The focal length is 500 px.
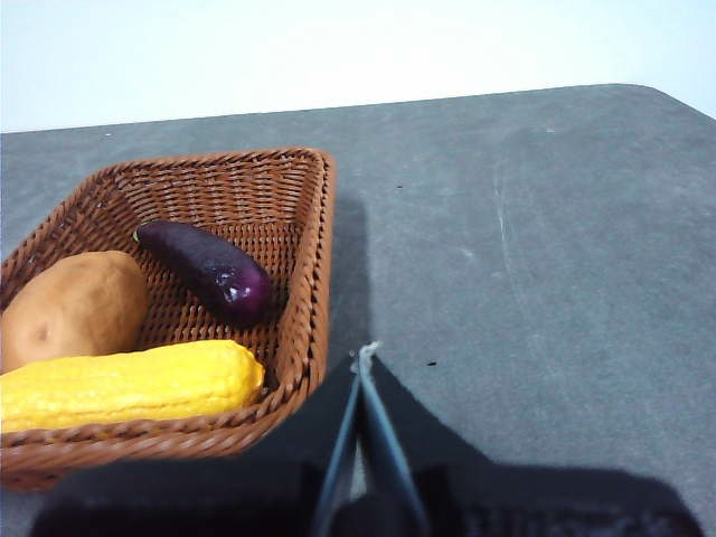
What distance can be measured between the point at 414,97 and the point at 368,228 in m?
0.366

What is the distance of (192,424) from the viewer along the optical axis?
0.187 metres

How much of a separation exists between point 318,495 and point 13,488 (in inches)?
9.02

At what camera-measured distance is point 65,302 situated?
25.1 centimetres

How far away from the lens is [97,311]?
10.12 inches

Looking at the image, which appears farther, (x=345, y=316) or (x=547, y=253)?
(x=547, y=253)

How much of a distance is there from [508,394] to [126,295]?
8.36 inches

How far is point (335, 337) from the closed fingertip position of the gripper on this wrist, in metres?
0.185

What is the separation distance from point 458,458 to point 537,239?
1.108 feet

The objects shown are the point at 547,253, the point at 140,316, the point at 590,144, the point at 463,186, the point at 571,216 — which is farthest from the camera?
the point at 590,144

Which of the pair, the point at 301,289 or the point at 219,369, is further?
the point at 301,289

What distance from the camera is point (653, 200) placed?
429mm

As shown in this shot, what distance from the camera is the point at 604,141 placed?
54.3 centimetres

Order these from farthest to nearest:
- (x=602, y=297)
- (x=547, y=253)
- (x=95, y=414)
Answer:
(x=547, y=253) → (x=602, y=297) → (x=95, y=414)

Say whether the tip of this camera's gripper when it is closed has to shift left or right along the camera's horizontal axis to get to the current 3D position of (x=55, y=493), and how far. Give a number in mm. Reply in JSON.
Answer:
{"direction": "left", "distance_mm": 32}

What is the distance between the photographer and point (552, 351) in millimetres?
293

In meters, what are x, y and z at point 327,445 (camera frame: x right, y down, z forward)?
(-0.007, 0.029, 0.083)

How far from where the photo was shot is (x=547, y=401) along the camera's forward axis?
0.264 m

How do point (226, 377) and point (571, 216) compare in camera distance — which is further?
point (571, 216)

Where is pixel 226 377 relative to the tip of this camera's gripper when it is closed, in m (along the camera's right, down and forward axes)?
(-0.063, 0.024, 0.093)

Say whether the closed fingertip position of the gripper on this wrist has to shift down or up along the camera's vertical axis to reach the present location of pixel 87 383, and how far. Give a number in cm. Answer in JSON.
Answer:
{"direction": "down", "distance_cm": 2.4}

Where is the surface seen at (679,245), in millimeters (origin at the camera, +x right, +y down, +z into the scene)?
(229, -16, 372)

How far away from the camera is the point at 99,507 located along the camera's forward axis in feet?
0.170

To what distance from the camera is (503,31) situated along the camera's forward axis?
673 millimetres

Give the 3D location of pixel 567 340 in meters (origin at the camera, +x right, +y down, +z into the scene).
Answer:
(0.119, 0.044, 0.299)

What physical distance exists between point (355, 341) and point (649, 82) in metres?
0.654

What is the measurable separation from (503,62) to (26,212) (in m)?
0.603
